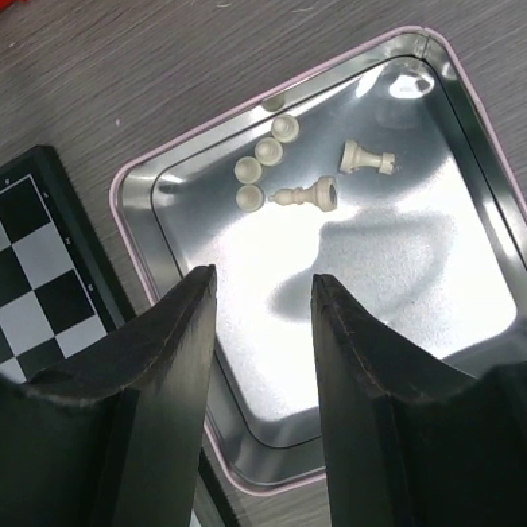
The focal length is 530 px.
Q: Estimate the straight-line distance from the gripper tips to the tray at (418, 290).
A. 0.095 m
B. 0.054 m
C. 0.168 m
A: C
